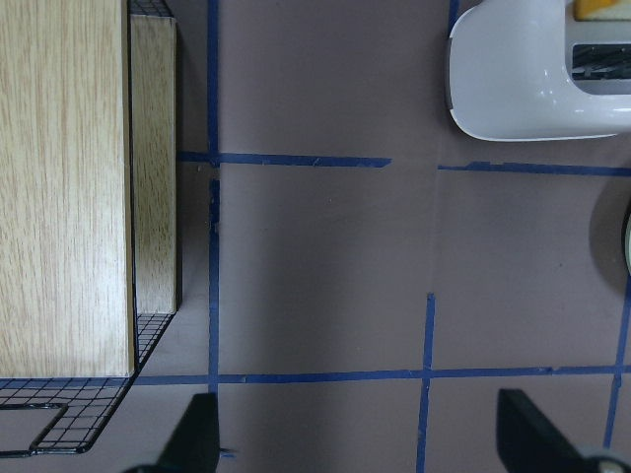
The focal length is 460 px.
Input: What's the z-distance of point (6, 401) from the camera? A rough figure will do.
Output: Approx. 43 centimetres.
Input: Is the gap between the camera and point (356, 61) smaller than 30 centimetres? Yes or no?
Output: No.
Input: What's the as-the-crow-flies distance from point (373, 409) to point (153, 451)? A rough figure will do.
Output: Approx. 25 centimetres.
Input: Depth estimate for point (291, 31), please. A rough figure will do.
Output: Approx. 45 centimetres.
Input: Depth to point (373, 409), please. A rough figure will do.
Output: Approx. 52 centimetres.
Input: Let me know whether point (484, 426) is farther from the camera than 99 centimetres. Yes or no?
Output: No.
